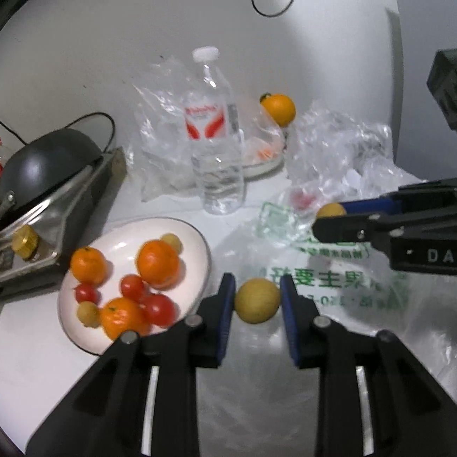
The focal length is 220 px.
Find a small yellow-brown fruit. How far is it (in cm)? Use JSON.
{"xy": [257, 300], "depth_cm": 10.3}
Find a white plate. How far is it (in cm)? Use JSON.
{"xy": [194, 236], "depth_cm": 21.8}
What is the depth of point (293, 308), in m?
0.09
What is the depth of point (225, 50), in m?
0.42
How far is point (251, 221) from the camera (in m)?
0.24
